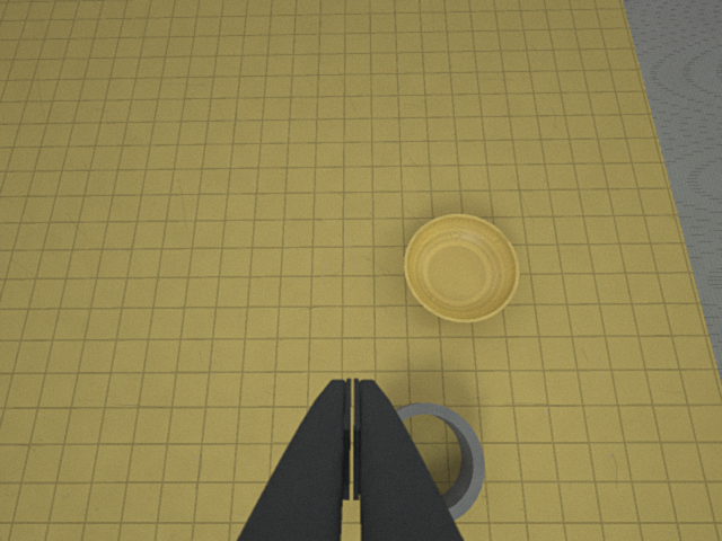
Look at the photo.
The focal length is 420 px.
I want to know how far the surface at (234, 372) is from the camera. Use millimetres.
It's about 421 millimetres away.
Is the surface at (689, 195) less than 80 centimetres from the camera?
no
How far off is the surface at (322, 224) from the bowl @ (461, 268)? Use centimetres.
Roughly 16.1 centimetres.
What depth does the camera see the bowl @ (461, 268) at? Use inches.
The bowl @ (461, 268) sits about 17.6 inches away.
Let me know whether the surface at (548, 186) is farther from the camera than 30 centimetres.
yes
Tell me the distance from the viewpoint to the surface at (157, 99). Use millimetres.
Somewhere near 525 millimetres.
